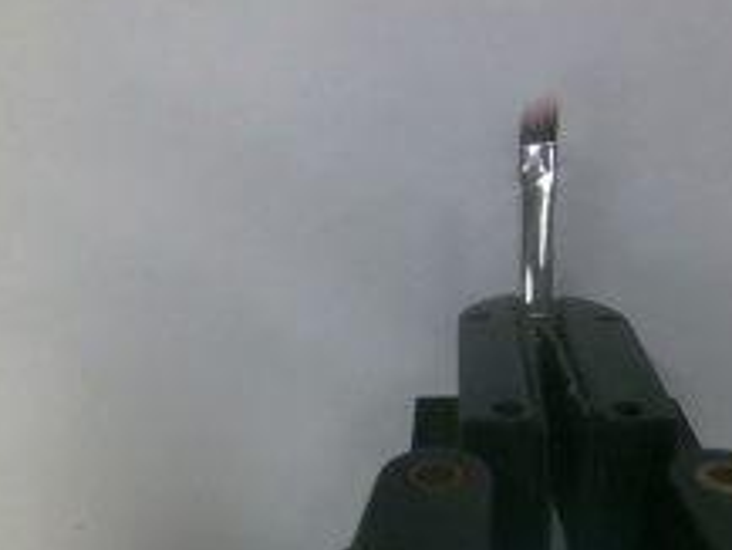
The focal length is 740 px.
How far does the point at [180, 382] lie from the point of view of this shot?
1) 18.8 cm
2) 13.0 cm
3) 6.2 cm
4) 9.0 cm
2
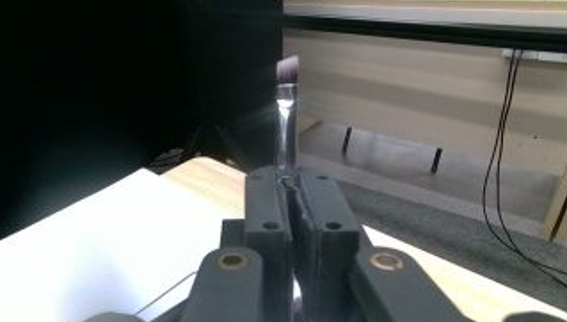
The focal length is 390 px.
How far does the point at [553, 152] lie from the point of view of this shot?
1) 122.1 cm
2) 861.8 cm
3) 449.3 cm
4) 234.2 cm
1
